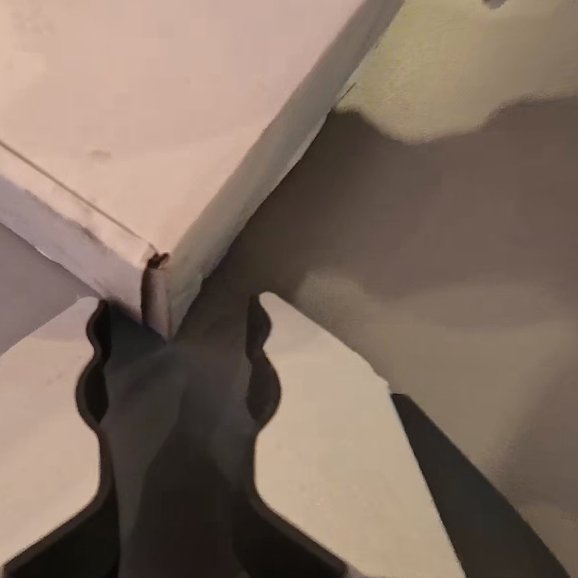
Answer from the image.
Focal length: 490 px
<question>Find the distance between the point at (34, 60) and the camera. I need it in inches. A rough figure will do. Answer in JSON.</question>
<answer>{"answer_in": 4}</answer>
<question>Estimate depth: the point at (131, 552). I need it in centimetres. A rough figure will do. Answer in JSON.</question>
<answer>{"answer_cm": 12}</answer>
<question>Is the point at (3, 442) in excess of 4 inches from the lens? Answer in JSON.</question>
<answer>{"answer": false}</answer>
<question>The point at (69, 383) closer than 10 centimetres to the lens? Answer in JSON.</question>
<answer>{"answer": true}</answer>
